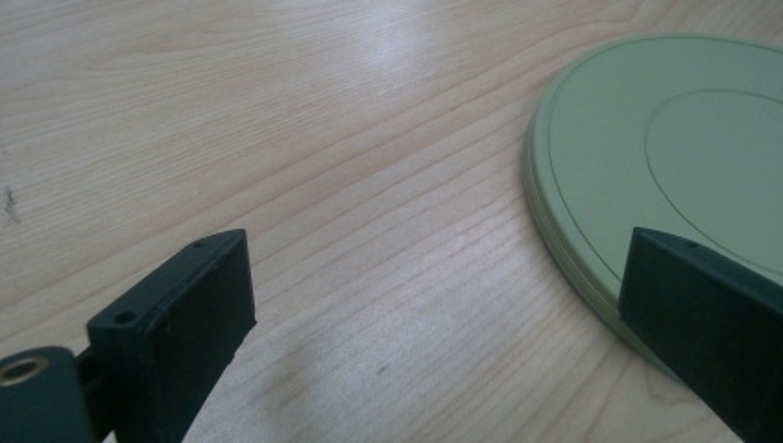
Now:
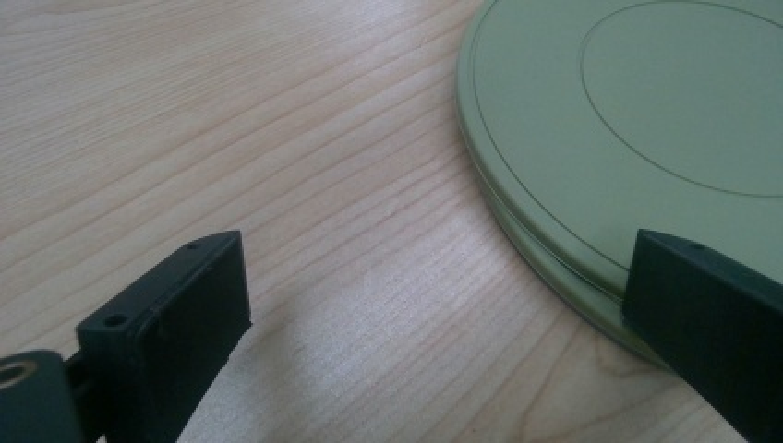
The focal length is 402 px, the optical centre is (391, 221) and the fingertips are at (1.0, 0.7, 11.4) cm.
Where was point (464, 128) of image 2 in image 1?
[533, 166]
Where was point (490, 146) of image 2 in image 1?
[553, 186]
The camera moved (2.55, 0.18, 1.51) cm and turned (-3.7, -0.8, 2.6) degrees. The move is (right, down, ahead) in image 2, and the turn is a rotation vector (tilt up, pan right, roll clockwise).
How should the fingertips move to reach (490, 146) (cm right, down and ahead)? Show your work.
Match in image 1: (553, 186)
Lens distortion: small
With the camera's turn undone = (553, 186) rotated by (3.7, 0.8, -2.6) degrees = (559, 152)
Shift in x = 559 - 490 = 69 px
Pixels from centre = 559 - 391 = 168 px
Depth = (focal length × move right - pixels from centre × move ahead) / shift = (402 × 2.55 - 168 × 1.51) / 69 = (1025.1 - 253.68) / 69 = 771.42 / 69 = 11.2 cm
Right of the camera = (x - centre x) × depth / focal length = (490 - 391) × 11.2 / 402 = 2.8 cm
Down from the camera = (y - centre y) × depth / focal length = (146 - 221) × 11.2 / 402 = -2.1 cm
From the fingertips = (right, down, depth) - fingertips = (2.8, -2.1, 11.2) - (1.0, 0.7, 11.4) = (1.8, -2.8, -0.2) cm
Would the fingertips close on that exact spot? no
